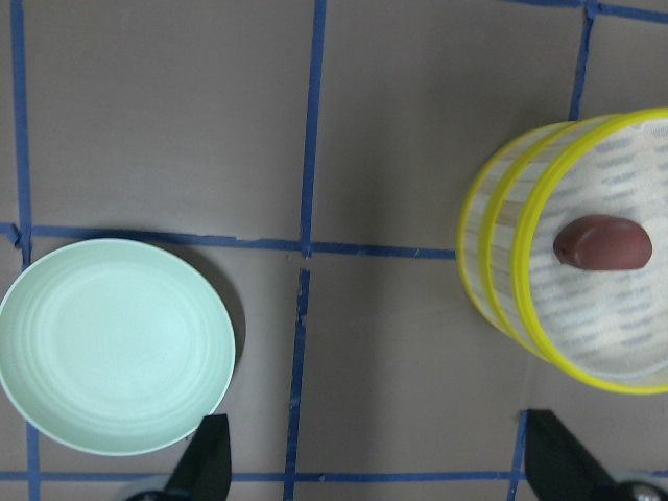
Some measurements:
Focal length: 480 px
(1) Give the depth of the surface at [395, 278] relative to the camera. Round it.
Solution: Somewhere near 18 in.
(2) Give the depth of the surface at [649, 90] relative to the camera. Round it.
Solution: Somewhere near 18 in.
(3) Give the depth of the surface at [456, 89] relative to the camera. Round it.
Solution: Somewhere near 17 in.
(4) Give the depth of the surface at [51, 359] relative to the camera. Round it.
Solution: Somewhere near 17 in.
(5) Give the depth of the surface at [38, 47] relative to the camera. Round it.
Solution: Somewhere near 16 in.
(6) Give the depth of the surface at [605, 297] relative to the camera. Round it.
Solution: Somewhere near 16 in.
